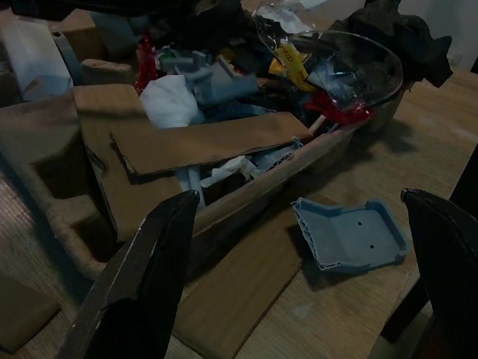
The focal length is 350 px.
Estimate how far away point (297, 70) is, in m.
0.27
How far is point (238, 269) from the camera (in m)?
0.20
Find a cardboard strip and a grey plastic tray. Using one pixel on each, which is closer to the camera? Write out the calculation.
Cardboard strip: pixel (150, 152), depth ≈ 18.5 cm
Grey plastic tray: pixel (359, 240), depth ≈ 23.3 cm
Compare the depths: 18.5 < 23.3
Closer: cardboard strip
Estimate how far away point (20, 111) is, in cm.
21.3
